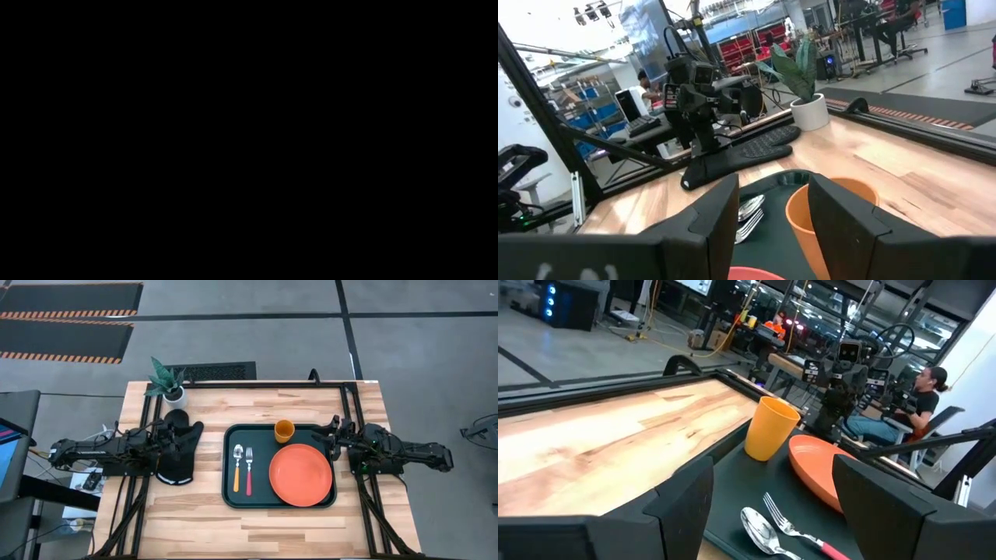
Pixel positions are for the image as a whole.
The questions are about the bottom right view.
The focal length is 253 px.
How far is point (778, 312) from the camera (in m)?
4.062
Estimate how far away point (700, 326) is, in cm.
456.2
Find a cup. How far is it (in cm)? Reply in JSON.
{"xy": [770, 427], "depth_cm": 42.9}
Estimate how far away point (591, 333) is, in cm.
313.6
